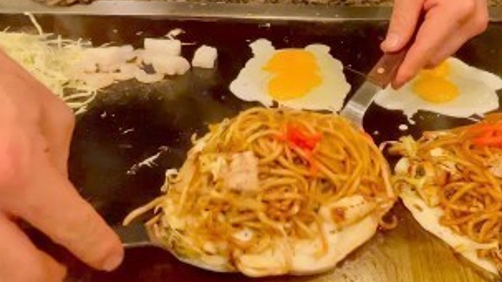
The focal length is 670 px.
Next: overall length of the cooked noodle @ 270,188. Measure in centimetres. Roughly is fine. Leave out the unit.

22

